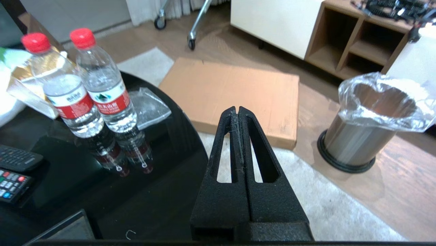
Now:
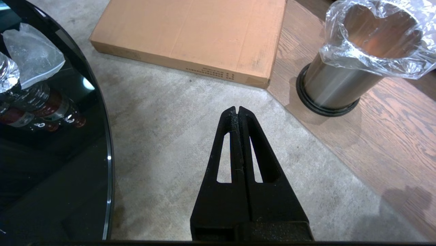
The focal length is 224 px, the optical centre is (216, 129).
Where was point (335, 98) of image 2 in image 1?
[355, 155]
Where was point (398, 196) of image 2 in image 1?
out of view
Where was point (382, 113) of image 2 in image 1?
[398, 170]
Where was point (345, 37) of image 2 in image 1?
[358, 103]
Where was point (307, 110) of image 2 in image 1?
[332, 168]
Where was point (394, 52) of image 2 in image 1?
[397, 115]
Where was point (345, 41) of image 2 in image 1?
[359, 106]
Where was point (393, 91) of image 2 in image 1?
[402, 151]
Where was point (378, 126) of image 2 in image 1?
[399, 182]
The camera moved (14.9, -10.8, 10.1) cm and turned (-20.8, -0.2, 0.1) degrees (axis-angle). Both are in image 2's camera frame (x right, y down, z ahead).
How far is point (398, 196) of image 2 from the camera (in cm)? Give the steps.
In image 1: out of view, so can't triangulate
Depth ~ 70.9 cm
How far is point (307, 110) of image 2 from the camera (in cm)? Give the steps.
In image 1: (332, 168)
Lens distortion: small
Without the rotation = (332, 168) rotated by (20.8, 0.2, -0.1) degrees = (333, 86)
Disparity in x = 333 - 307 = 26 px
Pixels from centre = 333 - 216 = 117 px
Depth = (focal length * move right - pixels from centre * move ahead) / disparity = (224 * 14.9 - 117 * 10.1) / 26 = (3337.6 - 1181.7) / 26 = 2155.9 / 26 = 82.9 cm
